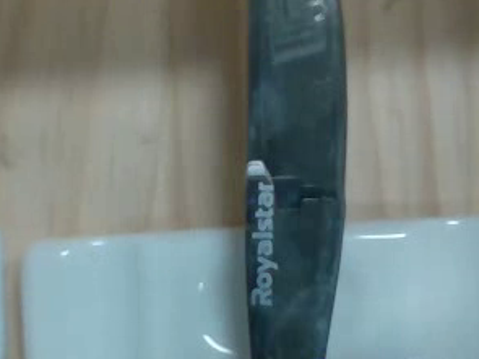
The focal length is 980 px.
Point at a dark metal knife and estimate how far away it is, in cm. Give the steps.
Position in the image: (296, 176)
Edge pixels: (245, 195), (343, 197)
Size in pixels = √((343 - 245)² + (197 - 195)²) = 98 px
True size ≈ 1.8 cm
Depth = focal length × true size / size in pixels = 980 × 1.8 / 98 = 18.0 cm
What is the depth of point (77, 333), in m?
0.230
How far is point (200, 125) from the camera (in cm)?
23.1
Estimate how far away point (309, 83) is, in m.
0.182
